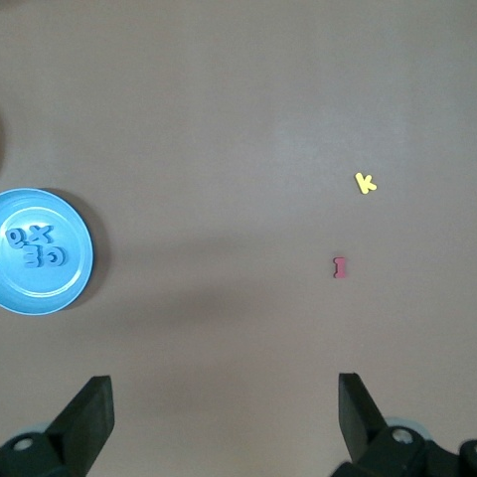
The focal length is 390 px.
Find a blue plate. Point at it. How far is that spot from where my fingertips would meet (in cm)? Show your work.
Where the fingertips would meet: at (226, 380), depth: about 16.4 cm
Blue plate: at (29, 245), depth: about 60.7 cm
Ahead = object depth - fingertip depth = 60.7 - 16.4 = 44.3 cm
Right of the fingertips: about -34.2 cm
Down from the fingertips: about -5.0 cm
Distance = sqrt(ahead^2 + right^2 + down^2) = sqrt(44.3^2 + (-34.2)^2 + (-5.0)^2) = 56.2 cm
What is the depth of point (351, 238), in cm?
59.7
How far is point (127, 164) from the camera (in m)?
0.595
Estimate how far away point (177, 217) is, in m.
0.602
